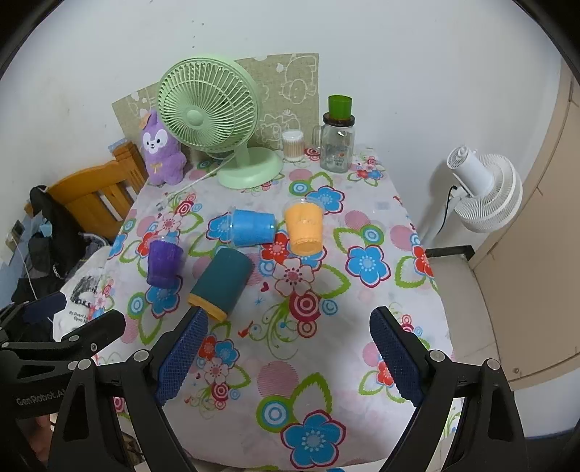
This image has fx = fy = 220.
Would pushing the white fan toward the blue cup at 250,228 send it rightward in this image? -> No
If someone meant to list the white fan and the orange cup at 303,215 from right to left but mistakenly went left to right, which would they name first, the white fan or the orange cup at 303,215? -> The orange cup
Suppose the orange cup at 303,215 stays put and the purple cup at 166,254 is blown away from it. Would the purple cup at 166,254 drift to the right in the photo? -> No
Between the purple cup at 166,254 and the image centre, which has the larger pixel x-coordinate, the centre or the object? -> The centre
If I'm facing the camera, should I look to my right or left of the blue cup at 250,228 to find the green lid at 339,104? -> Left
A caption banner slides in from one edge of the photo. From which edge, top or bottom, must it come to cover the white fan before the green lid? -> Bottom
